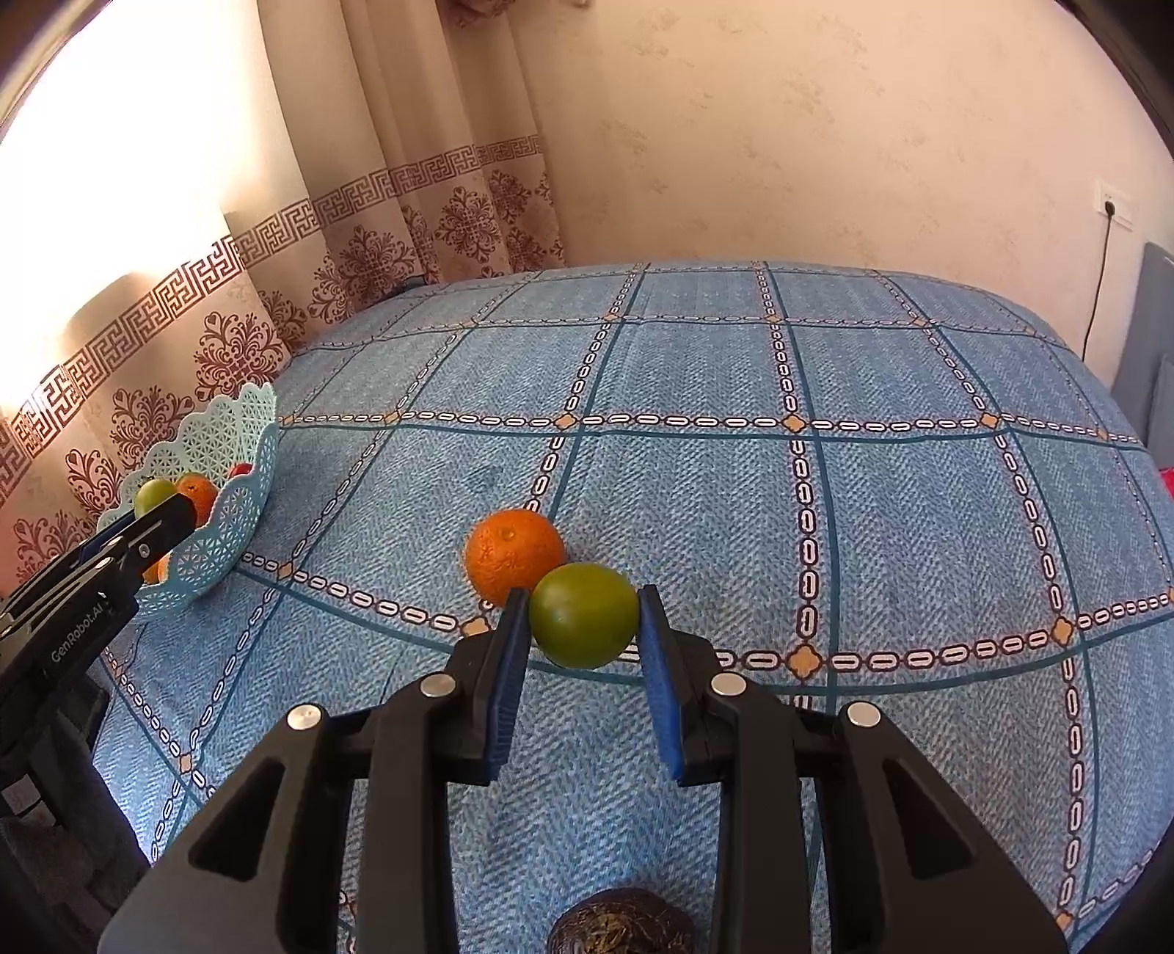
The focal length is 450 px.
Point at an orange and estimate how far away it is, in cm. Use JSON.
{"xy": [511, 548], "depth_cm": 16.3}
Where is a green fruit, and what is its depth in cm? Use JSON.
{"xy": [585, 610], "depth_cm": 11.0}
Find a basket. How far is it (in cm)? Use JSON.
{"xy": [234, 432], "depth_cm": 28.9}
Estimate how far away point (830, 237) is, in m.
0.81
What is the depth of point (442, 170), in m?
0.60
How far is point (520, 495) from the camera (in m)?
0.22
